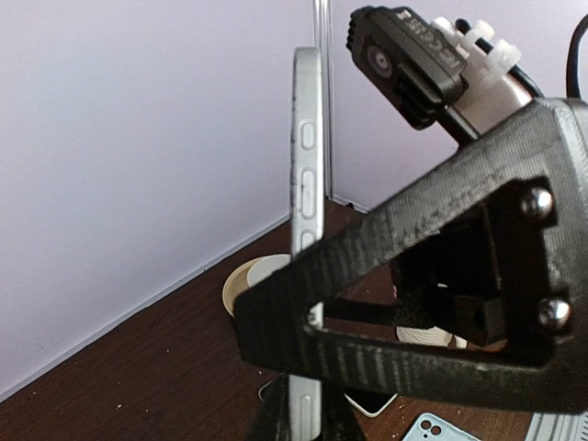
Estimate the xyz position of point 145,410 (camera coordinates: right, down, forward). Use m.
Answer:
(-0.251, 0.289, 0.395)

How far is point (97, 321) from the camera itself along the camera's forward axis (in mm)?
532

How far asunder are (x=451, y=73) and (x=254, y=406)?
0.469 m

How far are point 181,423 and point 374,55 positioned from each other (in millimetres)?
501

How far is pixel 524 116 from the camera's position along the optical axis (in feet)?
0.142

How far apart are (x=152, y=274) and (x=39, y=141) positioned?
35.8 centimetres

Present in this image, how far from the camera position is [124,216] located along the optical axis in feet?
1.738

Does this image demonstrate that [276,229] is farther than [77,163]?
Yes

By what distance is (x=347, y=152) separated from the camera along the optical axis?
2.887ft

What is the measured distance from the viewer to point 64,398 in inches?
15.32

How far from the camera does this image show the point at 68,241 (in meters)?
0.452

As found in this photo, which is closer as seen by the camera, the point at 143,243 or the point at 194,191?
the point at 143,243

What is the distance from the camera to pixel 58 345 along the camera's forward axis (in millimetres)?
468

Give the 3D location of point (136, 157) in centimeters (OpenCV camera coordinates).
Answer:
(-31.0, -13.5, 51.2)

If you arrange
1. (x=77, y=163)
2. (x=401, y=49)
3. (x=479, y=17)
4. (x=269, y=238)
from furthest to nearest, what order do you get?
(x=269, y=238)
(x=479, y=17)
(x=77, y=163)
(x=401, y=49)

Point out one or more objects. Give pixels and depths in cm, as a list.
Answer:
- raised phone (306, 165): 7.1 cm

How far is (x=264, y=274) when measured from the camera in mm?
565

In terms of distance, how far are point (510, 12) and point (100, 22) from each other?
75.8 cm
